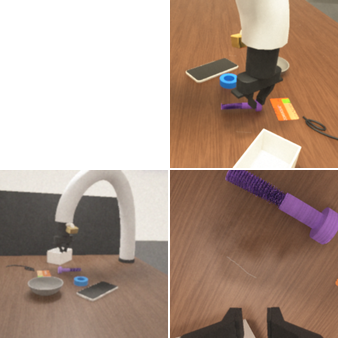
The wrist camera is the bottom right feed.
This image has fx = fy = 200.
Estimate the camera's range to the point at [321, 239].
15.1 centimeters

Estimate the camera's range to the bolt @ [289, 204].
14.9 centimeters

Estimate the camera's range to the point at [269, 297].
19.4 centimeters

